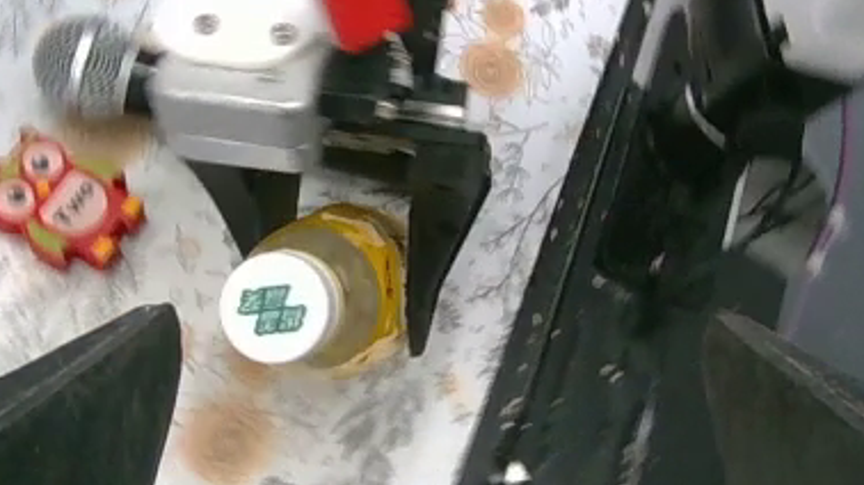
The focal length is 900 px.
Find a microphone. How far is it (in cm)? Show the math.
Position in the image: (90, 67)
Edges: (96, 17), (96, 117)
Size in the image = 117 − 17 = 100 px
Real size ≈ 4.8 cm
Depth = focal length × real size ÷ size in the image = 900 × 4.8 ÷ 100 = 43.2 cm
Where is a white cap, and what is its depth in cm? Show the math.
Position in the image: (282, 296)
Edges: (253, 360), (306, 254)
Size in the image = √((306 − 253)² + (360 − 254)²) = 119 px
Real size ≈ 3.1 cm
Depth = focal length × real size ÷ size in the image = 900 × 3.1 ÷ 119 = 23.4 cm
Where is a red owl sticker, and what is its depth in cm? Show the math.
Position in the image: (69, 204)
Edges: (32, 248), (87, 158)
Size in the image = √((87 − 32)² + (248 − 158)²) = 105 px
Real size ≈ 5.0 cm
Depth = focal length × real size ÷ size in the image = 900 × 5.0 ÷ 105 = 42.9 cm
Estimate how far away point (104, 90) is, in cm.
42.7
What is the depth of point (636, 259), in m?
0.511
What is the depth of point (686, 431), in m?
0.483
